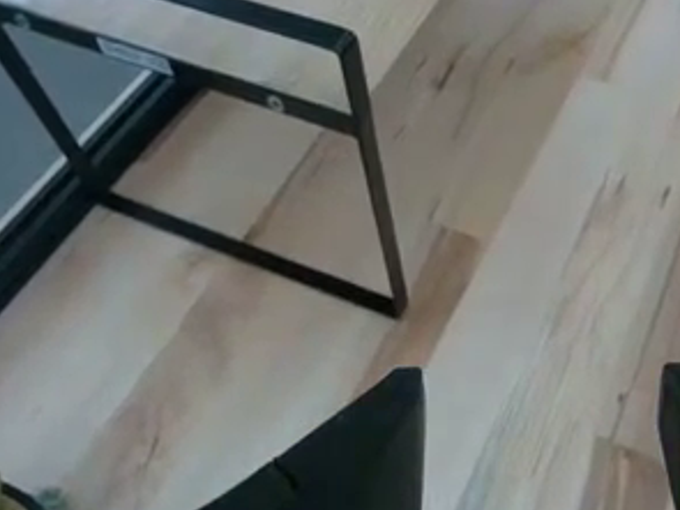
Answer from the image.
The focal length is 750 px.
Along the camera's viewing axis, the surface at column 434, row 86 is 49.2 centimetres out.
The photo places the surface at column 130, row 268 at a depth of 44.7 centimetres.
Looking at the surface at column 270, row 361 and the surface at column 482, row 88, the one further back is the surface at column 482, row 88.
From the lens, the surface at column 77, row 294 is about 44.3 centimetres away.
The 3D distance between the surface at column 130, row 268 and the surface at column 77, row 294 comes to 3.1 centimetres.
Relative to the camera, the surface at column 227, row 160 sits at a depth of 48.2 centimetres.
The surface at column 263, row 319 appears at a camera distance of 41.2 centimetres.
